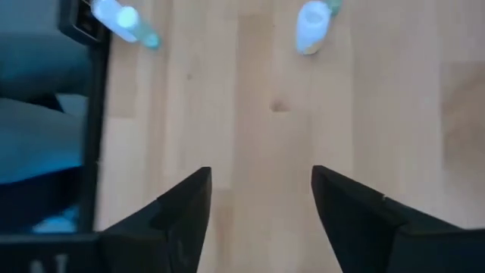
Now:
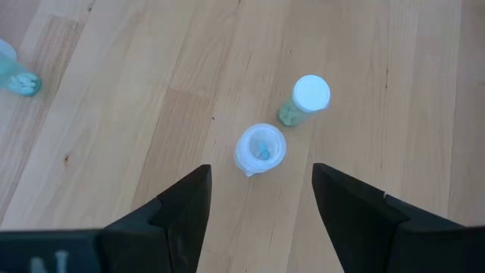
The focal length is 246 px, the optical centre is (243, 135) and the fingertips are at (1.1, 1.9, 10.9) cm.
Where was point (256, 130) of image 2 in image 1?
[308, 6]
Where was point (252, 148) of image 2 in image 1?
[308, 17]
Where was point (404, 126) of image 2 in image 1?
out of view
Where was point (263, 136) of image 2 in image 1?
[314, 9]
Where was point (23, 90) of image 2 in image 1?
[153, 43]
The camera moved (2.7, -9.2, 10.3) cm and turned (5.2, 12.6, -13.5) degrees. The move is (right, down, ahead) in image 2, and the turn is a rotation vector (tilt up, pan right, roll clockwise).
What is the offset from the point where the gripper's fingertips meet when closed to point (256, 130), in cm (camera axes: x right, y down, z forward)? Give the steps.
Same point in image 1: (308, 6)
Lens distortion: small
Corrected for the turn = (308, 6) rotated by (-5.2, -12.6, 13.5) degrees = (275, 49)
Parallax in y = 49 - 130 = -81 px
Pixels from centre = 49 - 135 = -86 px
Depth = (focal length * move down - pixels from centre * move ahead) / parallax = (246 * (-9.2) - (-86) * 10.3) / (-81) = (-2263.2 - (-885.8)) / (-81) = -1377.4 / (-81) = 17.0 cm
Right of the camera = (x - centre x) * depth / focal length = (256 - 243) * 17.0 / 246 = 0.9 cm
Down from the camera = (y - centre y) * depth / focal length = (130 - 135) * 17.0 / 246 = -0.3 cm
Offset = (right, down, depth) - fingertips = (0.9, -0.3, 17.0) - (1.1, 1.9, 10.9) = (-0.2, -2.2, 6.1) cm
Between the fingers? no
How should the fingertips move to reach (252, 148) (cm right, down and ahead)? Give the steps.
Same point in image 1: (308, 17)
Lens distortion: small
Corrected for the turn = (308, 17) rotated by (-5.2, -12.6, 13.5) degrees = (273, 58)
Parallax in y = 58 - 148 = -90 px
Pixels from centre = 58 - 135 = -77 px
Depth = (focal length * move down - pixels from centre * move ahead) / parallax = (246 * (-9.2) - (-77) * 10.3) / (-90) = (-2263.2 - (-793.1)) / (-90) = -1470.1 / (-90) = 16.3 cm
Right of the camera = (x - centre x) * depth / focal length = (252 - 243) * 16.3 / 246 = 0.6 cm
Down from the camera = (y - centre y) * depth / focal length = (148 - 135) * 16.3 / 246 = 0.9 cm
Offset = (right, down, depth) - fingertips = (0.6, 0.9, 16.3) - (1.1, 1.9, 10.9) = (-0.5, -1.0, 5.4) cm
Between the fingers? no
